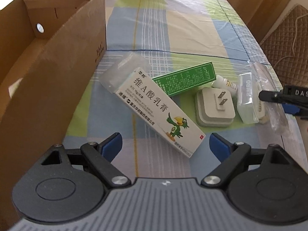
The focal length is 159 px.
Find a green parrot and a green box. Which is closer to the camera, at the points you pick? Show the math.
Green parrot: pixel (175, 127), depth ≈ 18.3 cm
Green box: pixel (184, 80), depth ≈ 21.6 cm
Depths: 18.3 < 21.6
Closer: green parrot
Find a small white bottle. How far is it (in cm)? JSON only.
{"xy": [225, 85], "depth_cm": 27.1}
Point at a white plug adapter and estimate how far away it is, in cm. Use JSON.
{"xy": [214, 110], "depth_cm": 23.4}
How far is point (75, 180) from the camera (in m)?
0.054
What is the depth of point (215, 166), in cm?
21.6
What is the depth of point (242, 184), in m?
0.053
